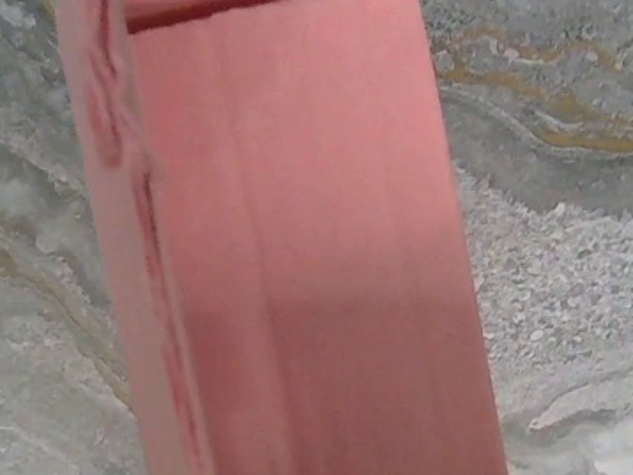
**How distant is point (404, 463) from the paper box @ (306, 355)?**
17 mm.

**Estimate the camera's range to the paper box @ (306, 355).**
77 mm.

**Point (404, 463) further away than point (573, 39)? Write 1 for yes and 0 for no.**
0

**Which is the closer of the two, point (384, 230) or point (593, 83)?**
Point (384, 230).

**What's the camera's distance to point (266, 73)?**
80 mm.

